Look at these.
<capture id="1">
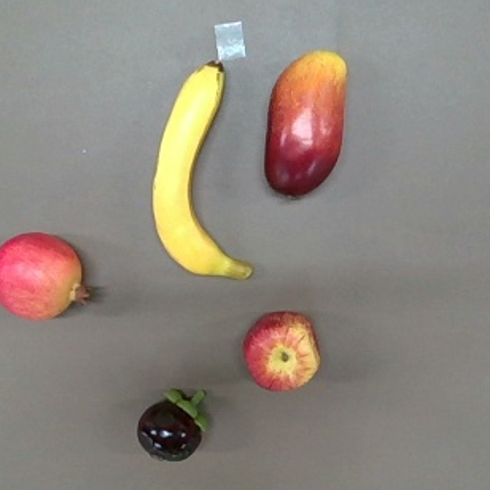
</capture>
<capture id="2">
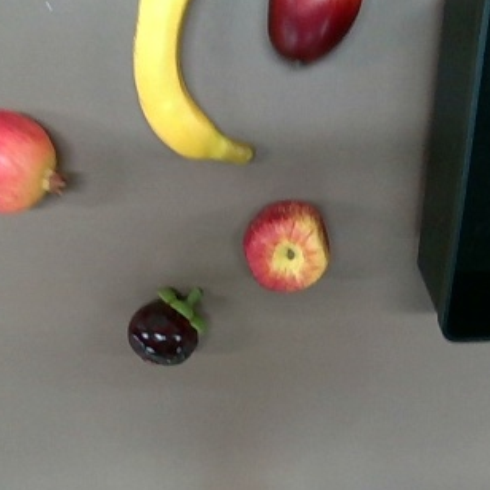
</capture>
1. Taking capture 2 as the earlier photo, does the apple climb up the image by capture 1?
no
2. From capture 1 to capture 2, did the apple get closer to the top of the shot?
yes
